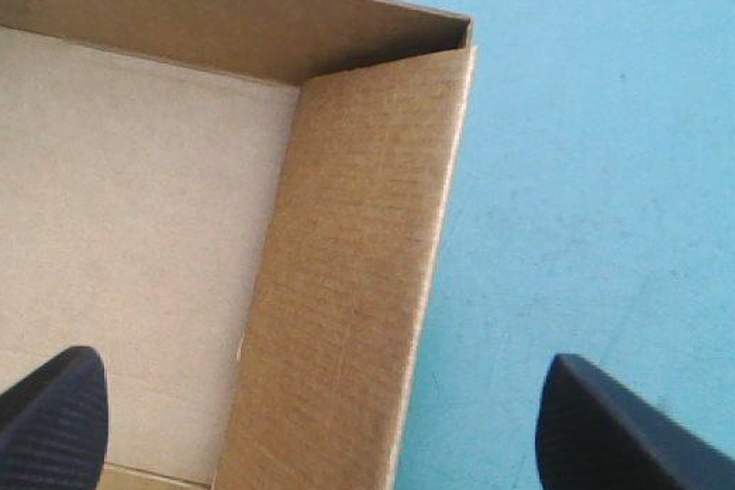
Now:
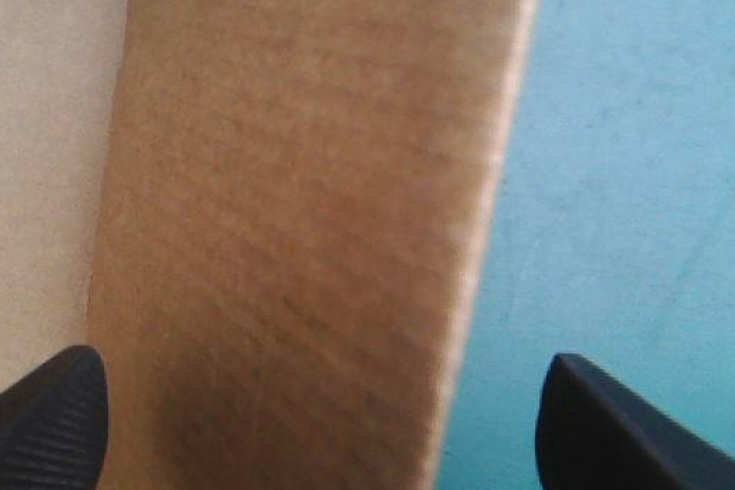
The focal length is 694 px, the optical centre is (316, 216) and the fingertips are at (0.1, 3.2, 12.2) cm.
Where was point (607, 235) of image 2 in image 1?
[550, 333]
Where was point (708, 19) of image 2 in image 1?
[605, 202]
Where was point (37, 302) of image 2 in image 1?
[199, 361]
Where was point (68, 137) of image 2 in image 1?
[229, 263]
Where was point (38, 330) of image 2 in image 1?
[197, 379]
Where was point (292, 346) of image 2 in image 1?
[357, 330]
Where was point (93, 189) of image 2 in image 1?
[240, 293]
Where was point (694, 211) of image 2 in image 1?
[606, 320]
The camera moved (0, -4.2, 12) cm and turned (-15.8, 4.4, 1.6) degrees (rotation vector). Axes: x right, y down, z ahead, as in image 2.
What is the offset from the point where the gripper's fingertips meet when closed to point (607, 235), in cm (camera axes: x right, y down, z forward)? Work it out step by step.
In image 1: (550, 333)
Lens distortion: small
Without the rotation = (550, 333) rotated by (15.8, -4.4, -1.6) degrees = (491, 134)
Shift in x = 491 - 607 = -116 px
Pixels from centre = 491 - 316 = 175 px
Depth = (focal length * move right - pixels from centre * move ahead) / shift = (694 * 0 - 175 * 12) / (-116) = (0 - 2100) / (-116) = -2100 / (-116) = 18.1 cm
Right of the camera = (x - centre x) * depth / focal length = (607 - 316) * 18.1 / 694 = 7.6 cm
Down from the camera = (y - centre y) * depth / focal length = (235 - 216) * 18.1 / 694 = 0.5 cm
From the fingertips = (right, down, depth) - fingertips = (7.6, 0.5, 18.1) - (0.1, 3.2, 12.2) = (7.5, -2.7, 5.9) cm
Between the fingers? no
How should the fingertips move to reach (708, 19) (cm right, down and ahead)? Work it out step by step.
In image 1: (605, 202)
Lens distortion: small
Without the rotation = (605, 202) rotated by (15.8, -4.4, -1.6) degrees = (552, 0)
Shift in x = 552 - 708 = -156 px
Pixels from centre = 552 - 316 = 236 px
Depth = (focal length * move right - pixels from centre * move ahead) / shift = (694 * 0 - 236 * 12) / (-156) = (0 - 2832) / (-156) = -2832 / (-156) = 18.2 cm
Right of the camera = (x - centre x) * depth / focal length = (708 - 316) * 18.2 / 694 = 10.3 cm
Down from the camera = (y - centre y) * depth / focal length = (19 - 216) * 18.2 / 694 = -5.2 cm
From the fingertips = (right, down, depth) - fingertips = (10.3, -5.2, 18.2) - (0.1, 3.2, 12.2) = (10.2, -8.4, 6.0) cm
Between the fingers? no
